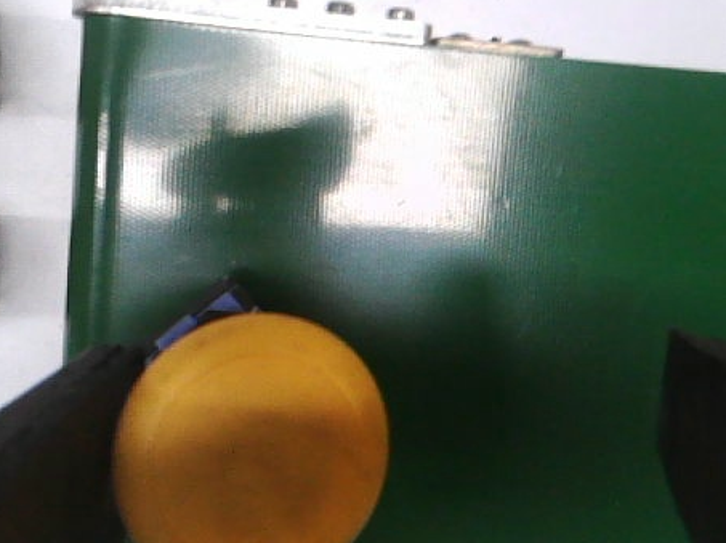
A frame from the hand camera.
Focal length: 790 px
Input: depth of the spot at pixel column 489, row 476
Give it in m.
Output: 0.198 metres.
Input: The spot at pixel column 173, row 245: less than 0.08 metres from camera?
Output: No.
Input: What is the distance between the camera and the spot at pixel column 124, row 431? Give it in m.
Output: 0.103 metres.
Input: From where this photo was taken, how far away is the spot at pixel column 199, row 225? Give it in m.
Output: 0.185 metres.
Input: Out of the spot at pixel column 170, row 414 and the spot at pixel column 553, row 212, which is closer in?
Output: The spot at pixel column 170, row 414.
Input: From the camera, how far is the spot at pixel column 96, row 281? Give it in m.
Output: 0.186 metres.
